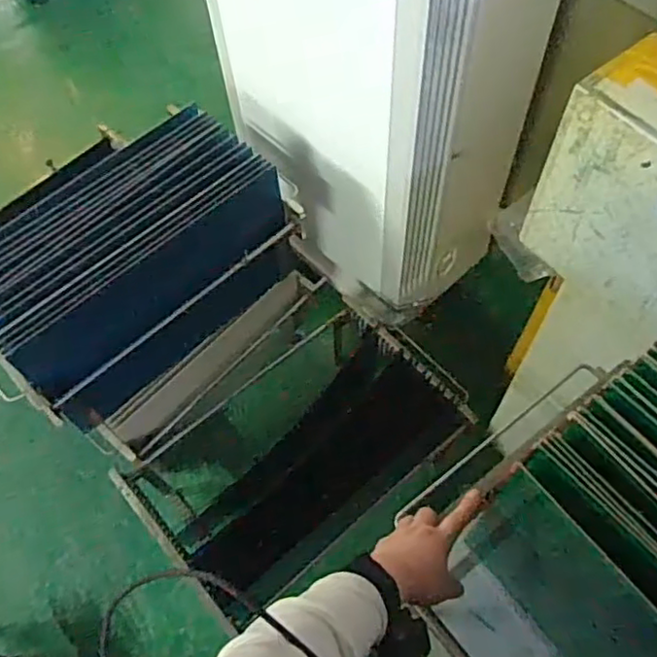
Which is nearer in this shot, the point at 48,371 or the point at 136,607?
the point at 48,371

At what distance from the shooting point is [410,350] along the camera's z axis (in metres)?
1.491

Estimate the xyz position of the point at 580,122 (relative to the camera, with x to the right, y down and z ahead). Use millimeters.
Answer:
(270, -220, 689)

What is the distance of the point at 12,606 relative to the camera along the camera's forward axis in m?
1.491

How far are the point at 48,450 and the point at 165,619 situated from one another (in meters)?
0.523

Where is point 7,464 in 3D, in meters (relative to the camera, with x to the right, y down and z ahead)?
(-0.830, 0.350, 1.661)

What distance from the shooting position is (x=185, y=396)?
1.472 meters

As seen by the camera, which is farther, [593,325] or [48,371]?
[48,371]

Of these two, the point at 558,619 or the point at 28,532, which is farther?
the point at 28,532

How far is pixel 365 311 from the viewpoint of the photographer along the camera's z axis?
5.267 ft

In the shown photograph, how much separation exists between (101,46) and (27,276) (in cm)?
163.9

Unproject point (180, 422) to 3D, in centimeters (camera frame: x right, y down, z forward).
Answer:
(-34.0, 21.5, 147.3)

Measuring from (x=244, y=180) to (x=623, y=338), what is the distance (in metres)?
0.744

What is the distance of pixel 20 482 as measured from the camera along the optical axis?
163.5cm

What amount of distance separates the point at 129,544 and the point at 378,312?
33.33 inches

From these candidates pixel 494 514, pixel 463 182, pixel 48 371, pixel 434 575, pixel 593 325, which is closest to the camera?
pixel 434 575

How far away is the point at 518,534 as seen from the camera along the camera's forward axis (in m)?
0.976

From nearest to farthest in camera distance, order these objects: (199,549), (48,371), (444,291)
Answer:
(48,371), (199,549), (444,291)

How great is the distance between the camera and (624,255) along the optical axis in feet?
2.467

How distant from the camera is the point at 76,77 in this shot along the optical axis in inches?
89.87

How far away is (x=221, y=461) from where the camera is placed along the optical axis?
1610 millimetres

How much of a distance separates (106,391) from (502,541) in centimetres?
87.1

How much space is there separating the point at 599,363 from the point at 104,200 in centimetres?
90.8
